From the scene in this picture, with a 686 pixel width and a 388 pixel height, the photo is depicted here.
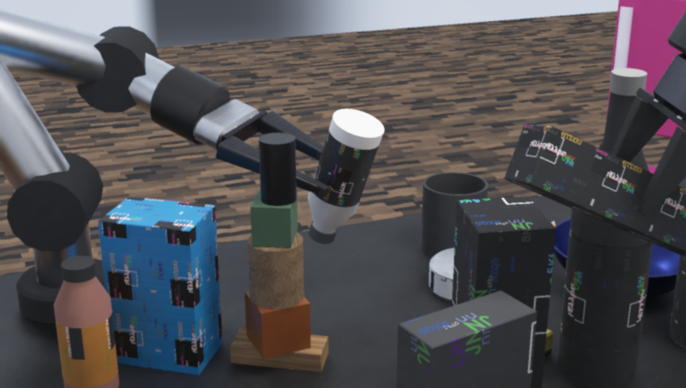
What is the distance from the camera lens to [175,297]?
2.998ft

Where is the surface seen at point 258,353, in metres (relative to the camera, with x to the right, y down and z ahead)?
(-0.084, 0.158, 0.952)

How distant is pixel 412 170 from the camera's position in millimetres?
3515

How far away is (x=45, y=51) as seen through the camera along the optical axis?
1.009 m

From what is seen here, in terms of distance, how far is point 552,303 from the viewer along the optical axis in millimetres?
1079

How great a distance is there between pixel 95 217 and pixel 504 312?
2.601m

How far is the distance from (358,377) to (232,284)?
9.64 inches

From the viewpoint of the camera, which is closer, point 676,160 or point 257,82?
point 676,160

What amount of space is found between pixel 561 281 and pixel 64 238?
56.6cm

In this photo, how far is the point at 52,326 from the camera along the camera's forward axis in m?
1.031

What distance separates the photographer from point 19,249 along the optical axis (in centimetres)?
288.7

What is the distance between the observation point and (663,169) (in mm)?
693

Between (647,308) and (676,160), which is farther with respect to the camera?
(647,308)

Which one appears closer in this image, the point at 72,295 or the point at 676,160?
the point at 676,160

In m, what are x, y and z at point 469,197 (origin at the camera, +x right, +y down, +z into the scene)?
(0.151, 0.004, 1.145)

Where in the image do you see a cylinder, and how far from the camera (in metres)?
[277,275], 0.906 metres

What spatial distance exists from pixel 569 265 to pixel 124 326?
1.424ft

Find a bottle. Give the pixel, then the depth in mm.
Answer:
[605,276], 876 mm

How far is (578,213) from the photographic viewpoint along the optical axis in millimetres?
878
